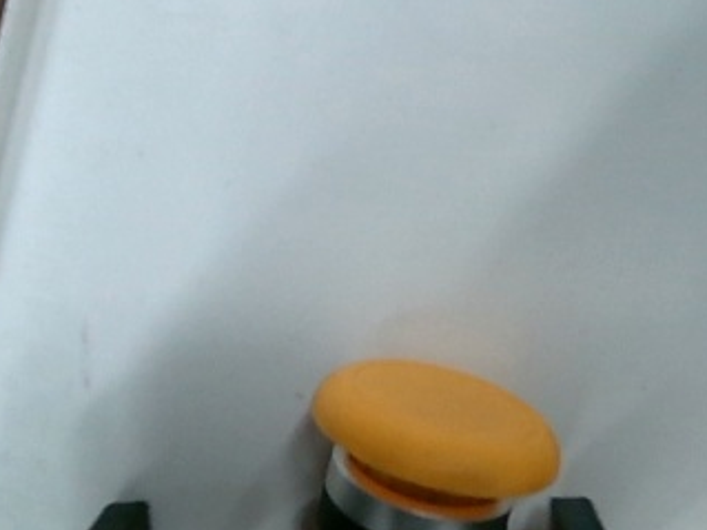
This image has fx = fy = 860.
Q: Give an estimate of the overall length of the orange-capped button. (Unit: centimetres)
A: Approximately 4.2 centimeters
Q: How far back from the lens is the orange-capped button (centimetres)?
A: Approximately 13.6 centimeters
